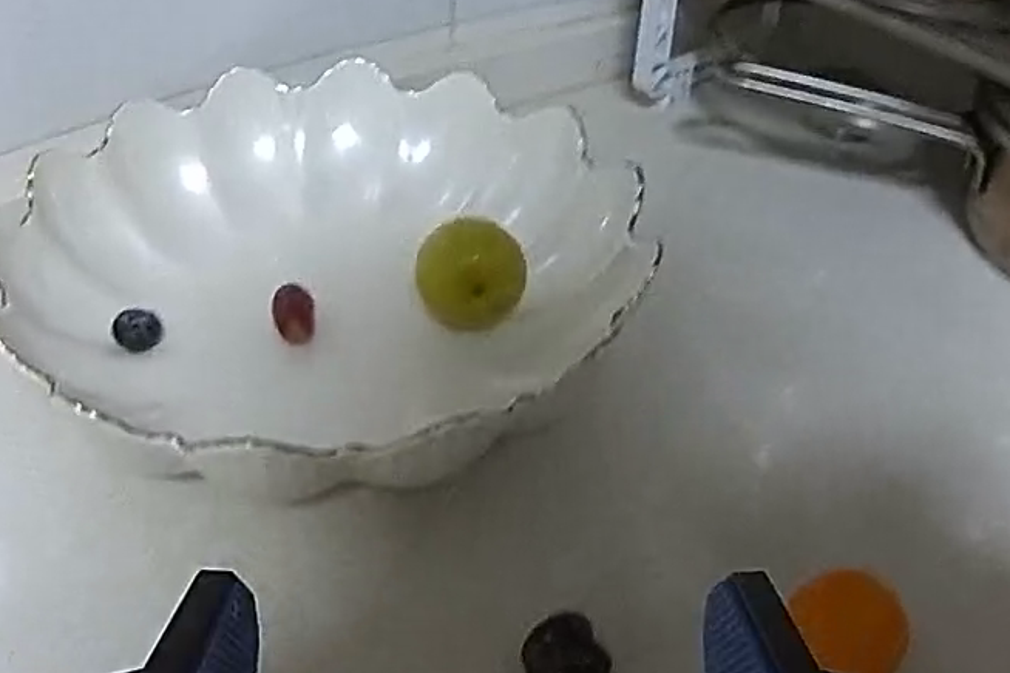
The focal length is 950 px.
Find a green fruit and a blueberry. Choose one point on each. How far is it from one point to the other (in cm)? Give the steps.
Green fruit: pixel (473, 272), depth ≈ 39.8 cm
Blueberry: pixel (138, 331), depth ≈ 39.5 cm
Offset across the image ≈ 14.8 cm
Depth offset = 39.8 - 39.5 = 0.3 cm
Total distance = √(offset across the image² + depth offset²) = √(14.8² + 0.3²) = 14.8 cm
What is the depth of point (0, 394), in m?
0.390
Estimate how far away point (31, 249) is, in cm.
38.2
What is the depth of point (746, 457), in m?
0.380
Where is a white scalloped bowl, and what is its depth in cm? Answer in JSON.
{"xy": [122, 241], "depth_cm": 43.6}
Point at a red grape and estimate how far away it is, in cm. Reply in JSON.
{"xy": [295, 311], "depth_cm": 40.6}
